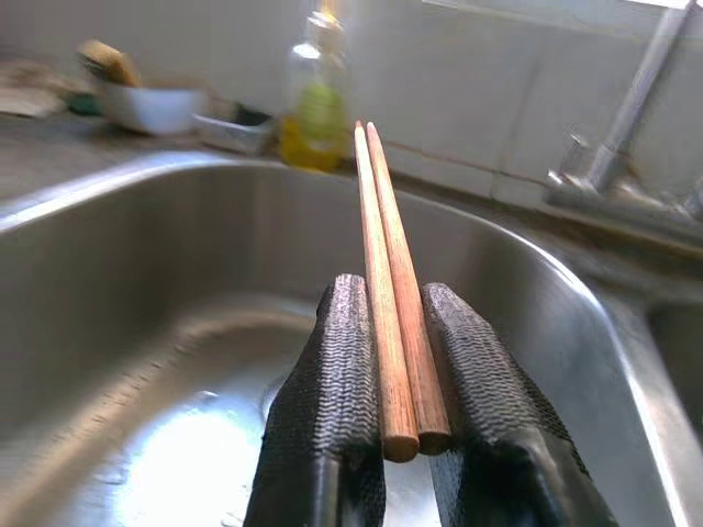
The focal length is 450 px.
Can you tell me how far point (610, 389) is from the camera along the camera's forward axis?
29.5 cm

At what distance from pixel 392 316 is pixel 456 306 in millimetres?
12

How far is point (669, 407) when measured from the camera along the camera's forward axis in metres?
0.26

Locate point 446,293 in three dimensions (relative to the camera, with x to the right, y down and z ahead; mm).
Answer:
(19, 7, 89)

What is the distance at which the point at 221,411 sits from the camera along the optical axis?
17.38 inches

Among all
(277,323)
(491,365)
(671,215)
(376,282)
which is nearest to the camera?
(491,365)

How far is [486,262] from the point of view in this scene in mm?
456

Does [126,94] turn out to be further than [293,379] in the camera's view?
Yes

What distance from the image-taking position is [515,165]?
0.48 m

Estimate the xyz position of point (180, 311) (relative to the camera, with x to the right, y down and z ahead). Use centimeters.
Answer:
(-18.8, 5.7, 49.1)

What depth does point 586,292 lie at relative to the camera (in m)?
0.37

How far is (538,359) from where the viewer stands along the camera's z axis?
39.8 centimetres

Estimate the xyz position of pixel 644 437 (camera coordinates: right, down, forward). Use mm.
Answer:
(160, 98, 247)

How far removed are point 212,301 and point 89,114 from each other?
0.868 ft

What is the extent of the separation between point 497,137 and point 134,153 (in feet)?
1.23

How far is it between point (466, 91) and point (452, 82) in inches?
0.69

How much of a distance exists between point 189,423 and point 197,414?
11 mm

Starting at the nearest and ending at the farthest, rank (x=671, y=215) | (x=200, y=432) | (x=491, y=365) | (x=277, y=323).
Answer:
(x=491, y=365), (x=671, y=215), (x=200, y=432), (x=277, y=323)

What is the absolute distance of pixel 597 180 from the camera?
371 mm

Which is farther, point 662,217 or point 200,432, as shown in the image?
point 200,432

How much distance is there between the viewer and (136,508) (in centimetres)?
35.5

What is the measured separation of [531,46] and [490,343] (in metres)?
0.45

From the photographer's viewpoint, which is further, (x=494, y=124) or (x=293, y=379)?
(x=494, y=124)
